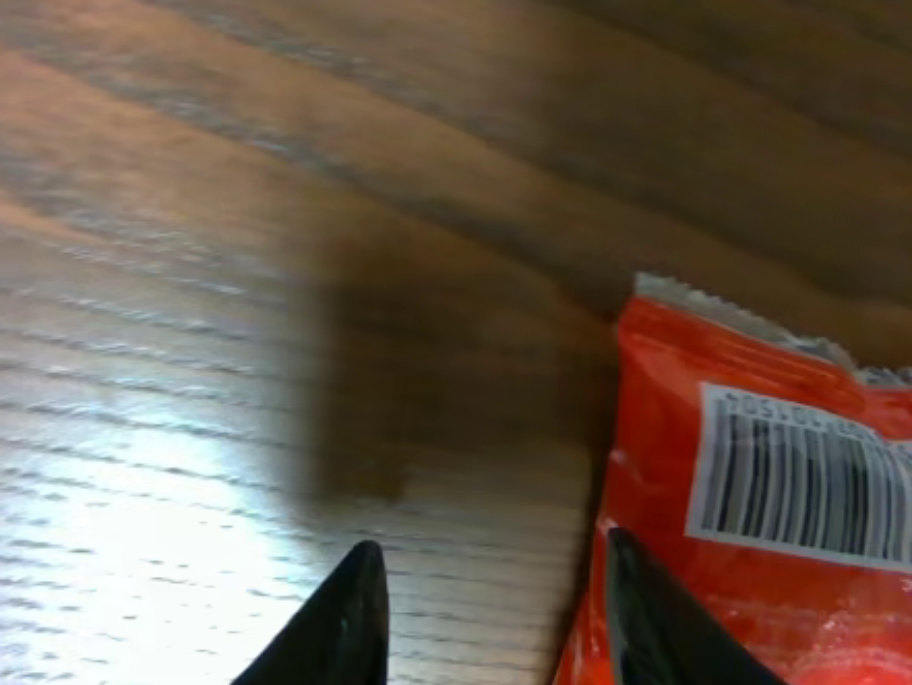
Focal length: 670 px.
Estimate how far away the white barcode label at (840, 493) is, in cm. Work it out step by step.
Real size ≈ 2.2 cm
Opposite edges: (829, 559), (853, 422)
Size in the image = √((853 − 829)² + (559 − 422)²) = 139 px
Distance from the camera = focal length × real size ÷ size in the image = 670 × 2.2 ÷ 139 = 10.6 cm
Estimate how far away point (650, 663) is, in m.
0.070
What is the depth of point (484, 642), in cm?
11.8
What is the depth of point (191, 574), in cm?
10.8
